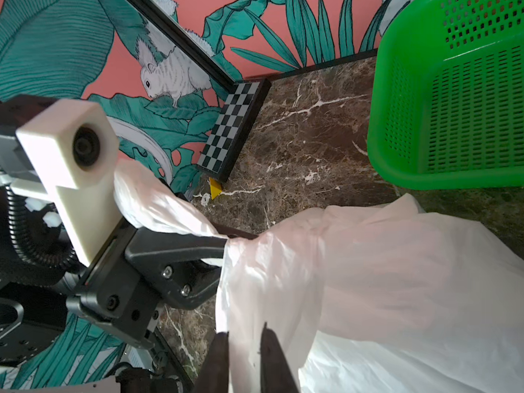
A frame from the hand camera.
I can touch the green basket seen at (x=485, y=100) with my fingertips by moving 32.1 cm right, 5.5 cm up and 28.8 cm forward.
